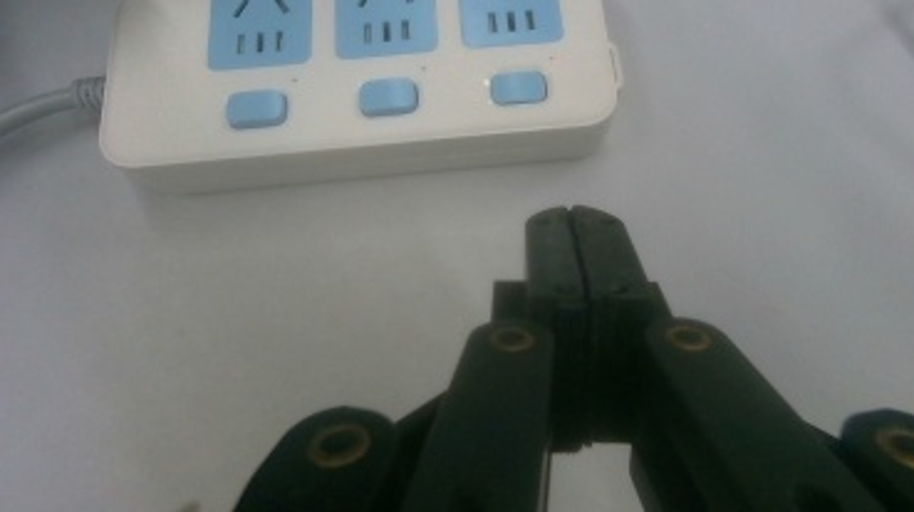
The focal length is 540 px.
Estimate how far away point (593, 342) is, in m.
0.080
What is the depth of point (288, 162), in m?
0.173
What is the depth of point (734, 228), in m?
0.194
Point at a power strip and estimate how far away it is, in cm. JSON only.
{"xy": [328, 72], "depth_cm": 17.5}
